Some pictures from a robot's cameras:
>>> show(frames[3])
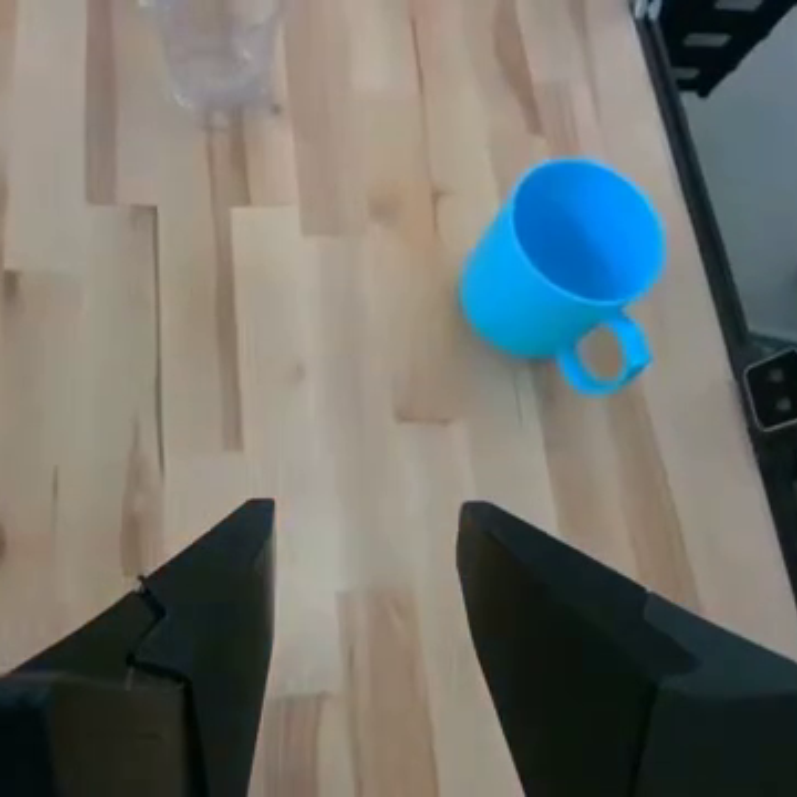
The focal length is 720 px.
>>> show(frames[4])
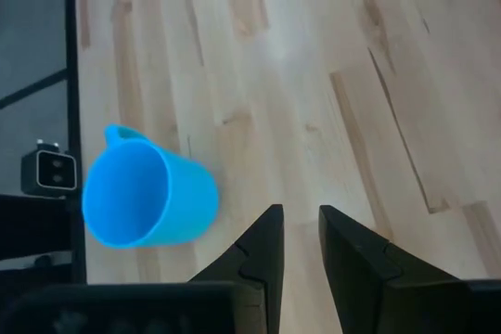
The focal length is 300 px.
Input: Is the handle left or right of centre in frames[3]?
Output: Right.
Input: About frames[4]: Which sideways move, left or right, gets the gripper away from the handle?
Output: Right.
